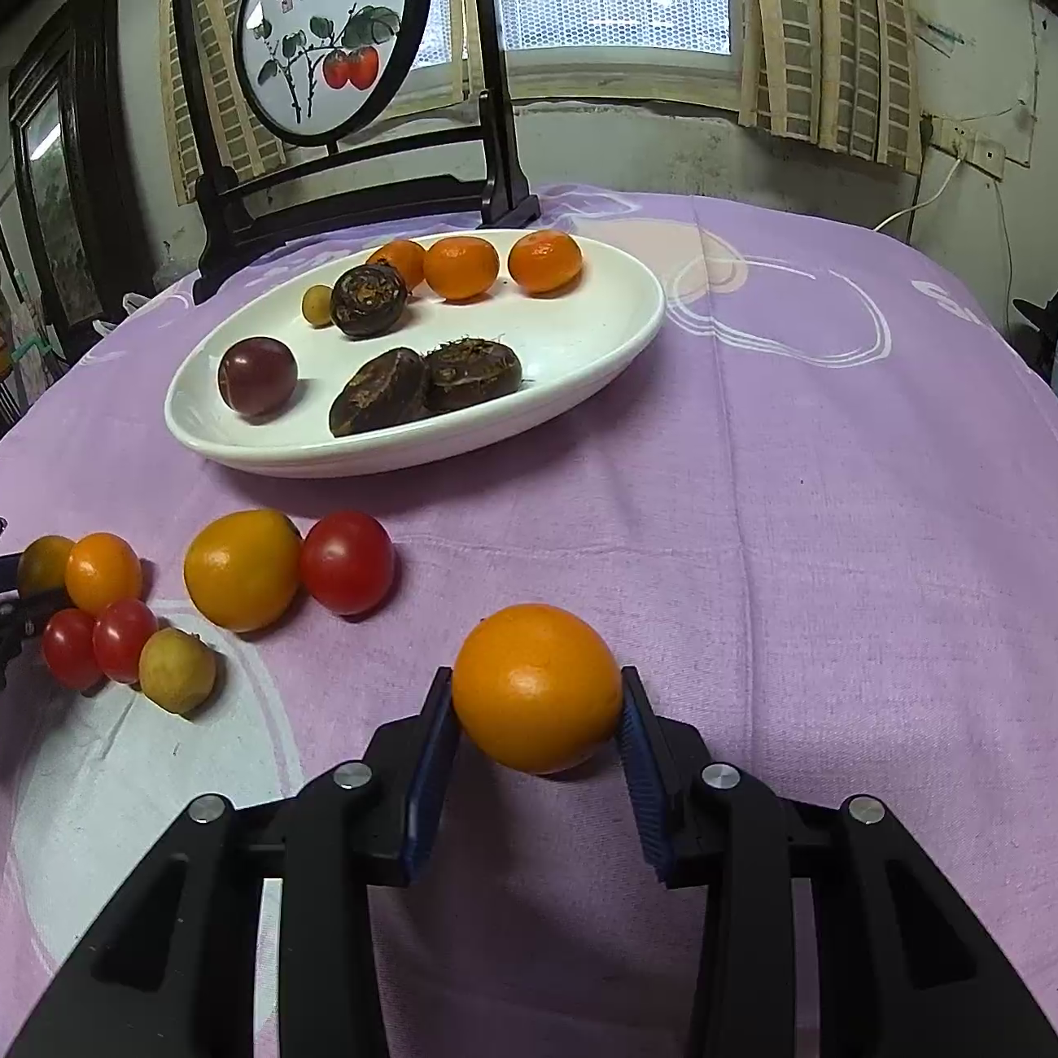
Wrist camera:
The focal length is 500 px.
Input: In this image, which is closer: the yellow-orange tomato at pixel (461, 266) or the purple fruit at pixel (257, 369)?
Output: The closer one is the purple fruit.
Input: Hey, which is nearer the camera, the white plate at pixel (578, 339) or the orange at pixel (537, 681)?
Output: That would be the orange.
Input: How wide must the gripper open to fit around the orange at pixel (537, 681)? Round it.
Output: 3 centimeters or so.
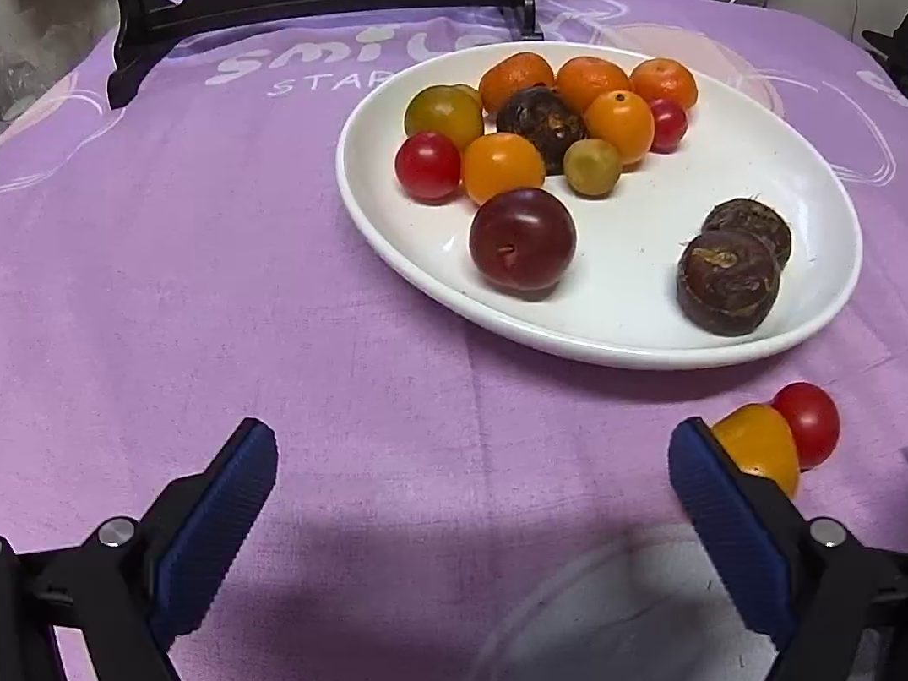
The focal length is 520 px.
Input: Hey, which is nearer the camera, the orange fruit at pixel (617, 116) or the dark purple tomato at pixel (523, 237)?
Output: That would be the dark purple tomato.
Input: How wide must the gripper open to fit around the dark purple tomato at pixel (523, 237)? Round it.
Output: 4 centimeters or so.
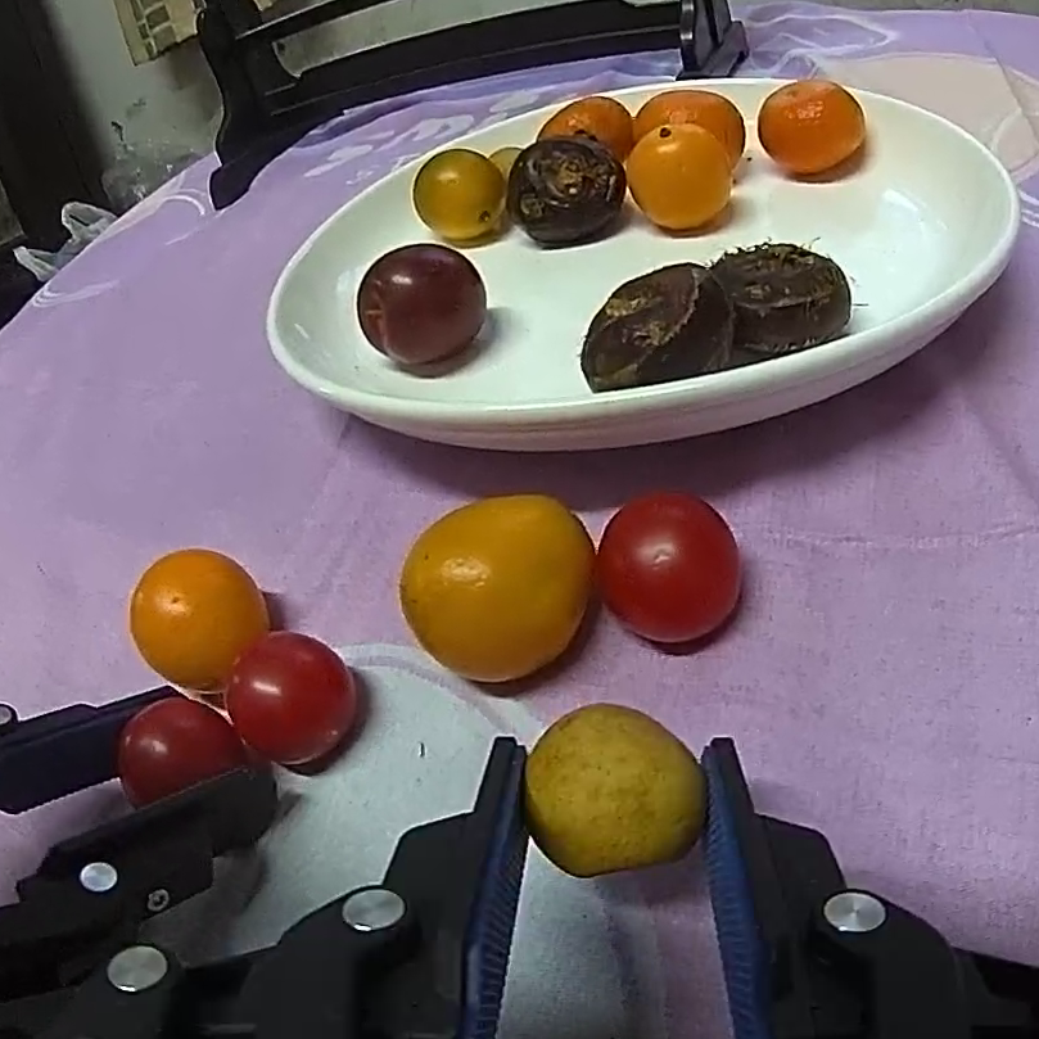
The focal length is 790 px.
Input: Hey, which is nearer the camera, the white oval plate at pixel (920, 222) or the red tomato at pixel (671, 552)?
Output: That would be the red tomato.
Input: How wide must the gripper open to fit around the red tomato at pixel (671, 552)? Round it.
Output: 3 centimeters or so.
